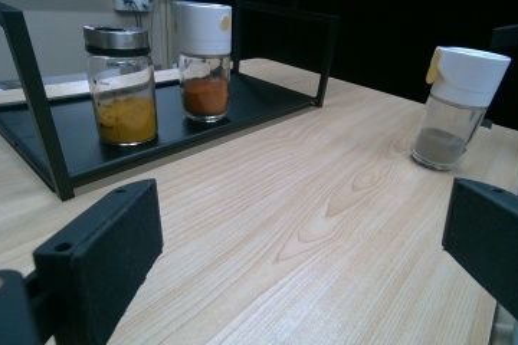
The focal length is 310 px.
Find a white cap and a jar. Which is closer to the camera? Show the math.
White cap: pixel (203, 19), depth ≈ 34.2 cm
Jar: pixel (118, 61), depth ≈ 29.1 cm
Comparison: 29.1 < 34.2
Answer: jar
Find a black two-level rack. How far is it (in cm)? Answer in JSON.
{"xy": [46, 127], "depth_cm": 22.9}
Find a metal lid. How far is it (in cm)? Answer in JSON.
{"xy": [110, 39], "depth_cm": 27.9}
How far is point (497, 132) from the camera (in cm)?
54.7
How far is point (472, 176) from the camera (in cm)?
38.6
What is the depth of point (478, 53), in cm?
32.8
